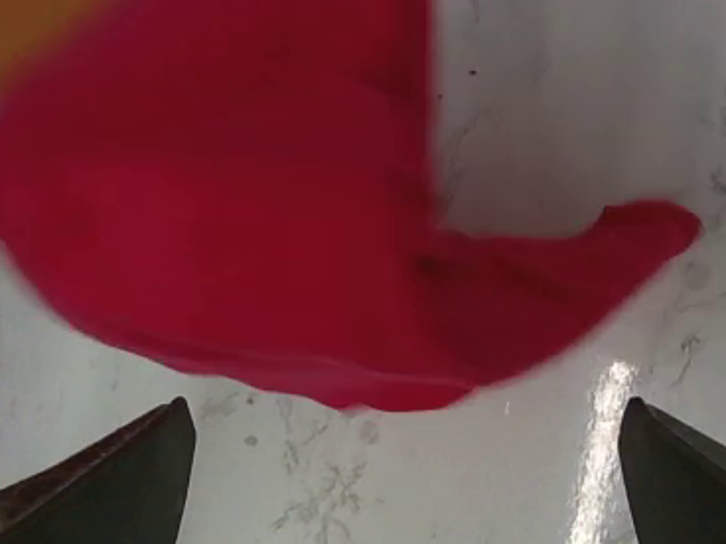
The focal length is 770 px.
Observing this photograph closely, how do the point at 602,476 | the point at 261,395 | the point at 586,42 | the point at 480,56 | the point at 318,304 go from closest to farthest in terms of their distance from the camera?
1. the point at 318,304
2. the point at 602,476
3. the point at 586,42
4. the point at 480,56
5. the point at 261,395

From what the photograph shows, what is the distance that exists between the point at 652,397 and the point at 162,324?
222 mm

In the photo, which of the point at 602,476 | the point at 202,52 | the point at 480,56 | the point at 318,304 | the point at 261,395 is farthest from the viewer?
the point at 261,395

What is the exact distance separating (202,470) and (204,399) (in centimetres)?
4.7

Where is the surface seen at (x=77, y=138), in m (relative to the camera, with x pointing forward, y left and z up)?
(0.216, 0.077, 0.036)

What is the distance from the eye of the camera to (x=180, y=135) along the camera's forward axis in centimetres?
21.5

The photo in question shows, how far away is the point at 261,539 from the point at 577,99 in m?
0.313

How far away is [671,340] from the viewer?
332 mm

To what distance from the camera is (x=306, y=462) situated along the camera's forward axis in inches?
17.83

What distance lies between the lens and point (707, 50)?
33.7 cm

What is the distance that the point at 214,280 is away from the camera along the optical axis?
21.1cm

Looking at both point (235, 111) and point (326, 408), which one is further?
point (326, 408)

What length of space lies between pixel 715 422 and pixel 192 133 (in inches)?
9.58

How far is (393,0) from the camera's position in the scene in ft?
0.807

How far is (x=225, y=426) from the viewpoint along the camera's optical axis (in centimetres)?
49.7

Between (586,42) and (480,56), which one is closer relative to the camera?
(586,42)

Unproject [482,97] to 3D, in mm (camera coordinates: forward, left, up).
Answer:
(406, -63, 91)

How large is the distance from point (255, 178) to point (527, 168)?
0.689ft

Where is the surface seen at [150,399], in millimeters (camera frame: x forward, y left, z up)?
(545, 148, -90)

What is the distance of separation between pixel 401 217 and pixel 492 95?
22.5 centimetres

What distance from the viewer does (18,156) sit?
0.217 meters

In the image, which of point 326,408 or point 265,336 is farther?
point 326,408

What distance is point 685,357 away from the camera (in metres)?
0.327
